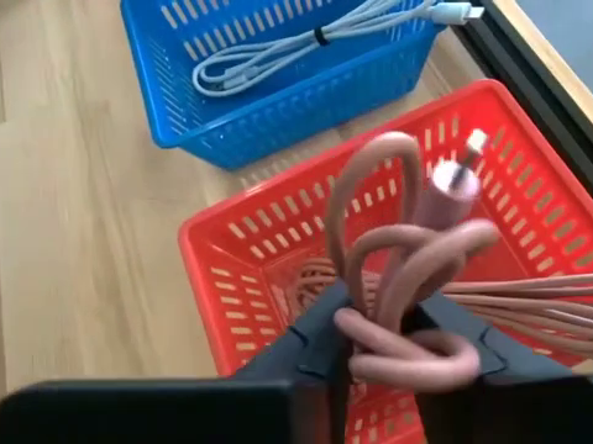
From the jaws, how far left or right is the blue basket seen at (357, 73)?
4 mm to the left
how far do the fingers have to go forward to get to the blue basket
112 mm
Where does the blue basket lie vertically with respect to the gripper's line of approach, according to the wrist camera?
55 mm up
